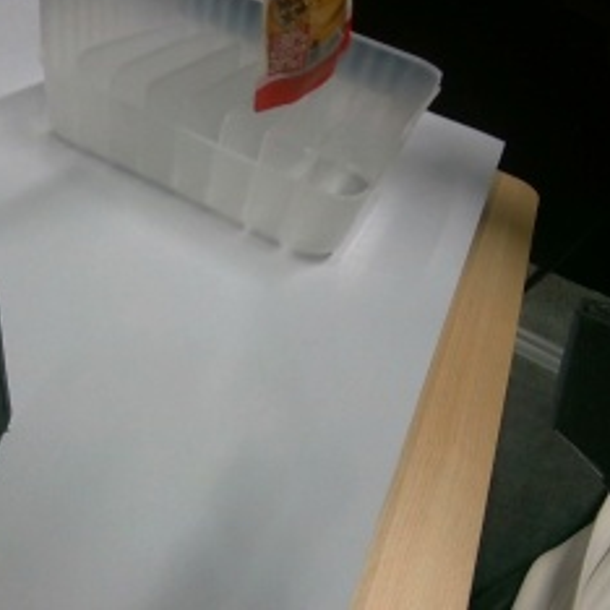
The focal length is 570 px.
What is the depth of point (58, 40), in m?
0.36
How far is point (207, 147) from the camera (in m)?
0.32
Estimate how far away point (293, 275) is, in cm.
33.1
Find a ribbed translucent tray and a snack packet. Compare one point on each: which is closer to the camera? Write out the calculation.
Ribbed translucent tray: at (152, 45), depth ≈ 37.5 cm
Snack packet: at (290, 48), depth ≈ 30.8 cm
Compare the depths: 30.8 < 37.5
Closer: snack packet
